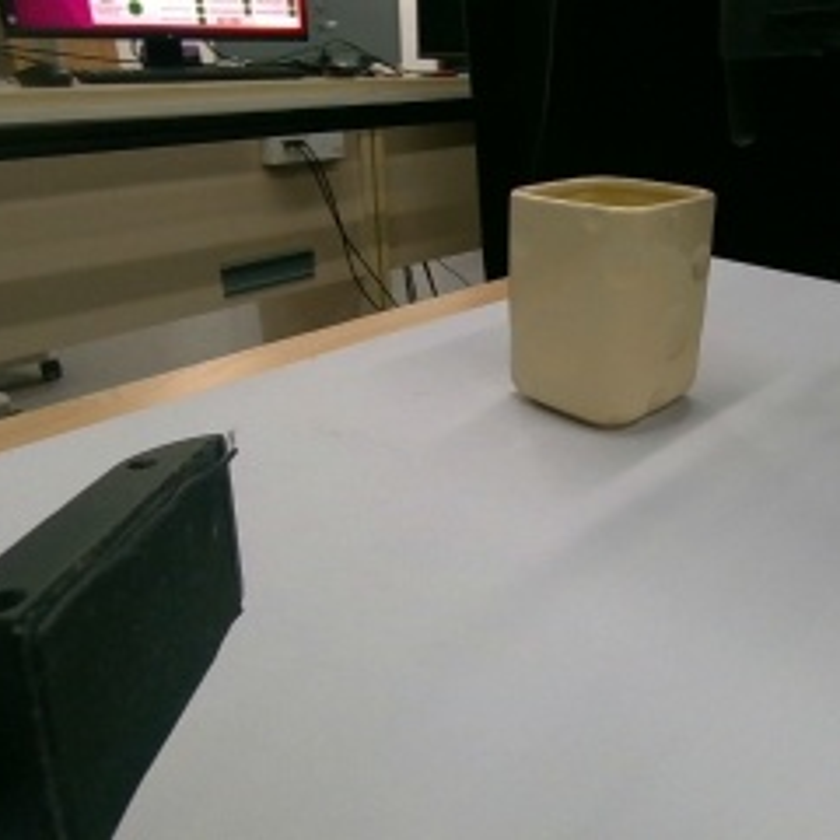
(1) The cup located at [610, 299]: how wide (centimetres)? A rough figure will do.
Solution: About 10 centimetres, judging by the image.
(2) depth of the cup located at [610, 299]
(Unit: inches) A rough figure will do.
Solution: Around 14 inches.
